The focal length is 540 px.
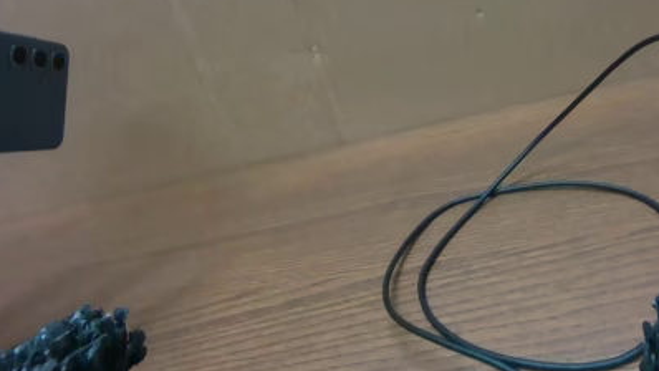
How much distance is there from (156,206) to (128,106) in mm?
133

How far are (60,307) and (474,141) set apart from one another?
0.45 metres

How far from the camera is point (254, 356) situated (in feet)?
1.31

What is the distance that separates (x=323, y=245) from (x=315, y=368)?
5.47 inches

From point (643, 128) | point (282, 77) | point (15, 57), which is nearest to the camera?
point (15, 57)

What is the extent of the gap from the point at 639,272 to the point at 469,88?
0.32 metres

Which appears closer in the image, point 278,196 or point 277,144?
point 278,196

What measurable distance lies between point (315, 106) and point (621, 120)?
1.130ft

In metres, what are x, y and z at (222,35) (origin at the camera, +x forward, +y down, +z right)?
(0.637, -0.177, -0.124)

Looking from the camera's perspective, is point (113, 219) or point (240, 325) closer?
point (240, 325)

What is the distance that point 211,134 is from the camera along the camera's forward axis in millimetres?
707

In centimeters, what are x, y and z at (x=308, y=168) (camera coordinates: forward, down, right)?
(64.5, -2.2, -2.3)

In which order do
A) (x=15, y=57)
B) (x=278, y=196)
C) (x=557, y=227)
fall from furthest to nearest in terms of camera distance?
(x=278, y=196)
(x=557, y=227)
(x=15, y=57)

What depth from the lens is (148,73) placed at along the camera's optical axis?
2.235 ft

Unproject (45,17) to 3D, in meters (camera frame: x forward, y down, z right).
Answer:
(0.670, -0.204, -0.340)

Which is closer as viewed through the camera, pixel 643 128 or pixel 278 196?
pixel 643 128

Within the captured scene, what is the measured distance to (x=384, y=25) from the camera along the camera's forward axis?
1.933ft

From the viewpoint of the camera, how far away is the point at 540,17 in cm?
54.5

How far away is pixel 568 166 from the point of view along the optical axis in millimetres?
459

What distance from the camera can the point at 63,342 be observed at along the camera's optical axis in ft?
0.27

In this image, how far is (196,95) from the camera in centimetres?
68.3

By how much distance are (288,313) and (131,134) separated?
1.358 feet

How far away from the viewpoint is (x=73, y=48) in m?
0.69
